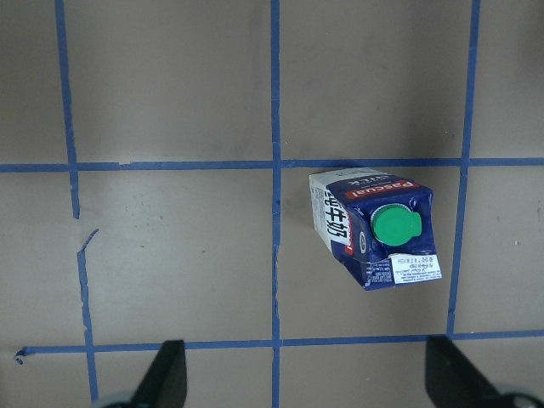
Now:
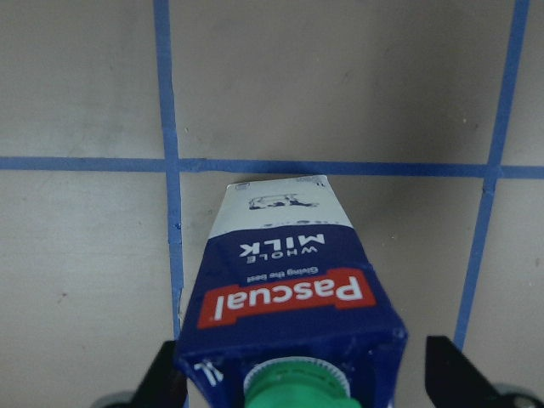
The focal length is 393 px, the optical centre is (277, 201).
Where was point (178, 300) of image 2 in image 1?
[276, 252]
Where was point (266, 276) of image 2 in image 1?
[369, 186]
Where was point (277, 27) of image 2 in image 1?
[339, 84]
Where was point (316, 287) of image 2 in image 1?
[393, 185]
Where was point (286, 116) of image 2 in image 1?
[344, 133]
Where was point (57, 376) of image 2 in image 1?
[191, 312]
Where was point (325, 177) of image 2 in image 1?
[368, 167]
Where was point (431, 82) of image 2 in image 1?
[425, 111]
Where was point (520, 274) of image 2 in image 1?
[489, 227]
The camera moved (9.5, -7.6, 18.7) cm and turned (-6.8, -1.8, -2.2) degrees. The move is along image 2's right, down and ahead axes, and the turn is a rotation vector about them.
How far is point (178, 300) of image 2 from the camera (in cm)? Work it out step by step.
Same point in image 1: (276, 252)
Lens distortion: small
Corrected for the turn = (276, 252) rotated by (6.8, 1.8, 2.2) degrees = (287, 205)
Shift in x = 287 - 178 = 109 px
Pixels from centre = 287 - 277 = 10 px
Depth = (focal length × move right - pixels from centre × move ahead) / shift = (393 × 9.5 - 10 × 18.7) / 109 = (3733.5 - 187) / 109 = 3546.5 / 109 = 32.5 cm
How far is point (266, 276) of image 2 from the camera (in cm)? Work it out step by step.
Same point in image 1: (369, 186)
Lens distortion: small
Corrected for the turn = (369, 186) rotated by (6.8, 1.8, 2.2) degrees = (385, 142)
Shift in y = 142 - 276 = -134 px
Pixels from centre = 142 - 201 = -59 px
Depth = (focal length × move down - pixels from centre × move ahead) / shift = (393 × (-7.6) - (-59) × 18.7) / (-134) = (-2986.8 - (-1103.3)) / (-134) = -1883.5 / (-134) = 14.1 cm
